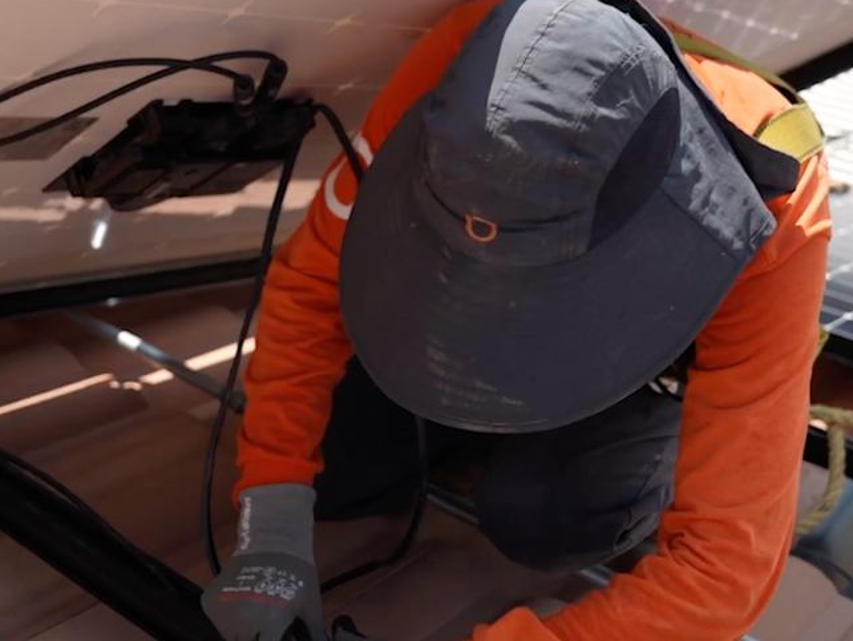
**Question:** How wide does the hat crown seen at (536, 127) measure, in cm?
**Answer:** approx. 18 centimeters

**Question:** Does a 50 centimeters opening suffice to grasp the wide-brimmed navy hat seen at (546, 222) across its width? Write 1 for yes and 0 for no.
**Answer:** 1

**Question:** Tell me how far into the scene the hat crown seen at (536, 127) sits, measured from the camera. In cm, please.
**Answer:** approx. 115 centimeters

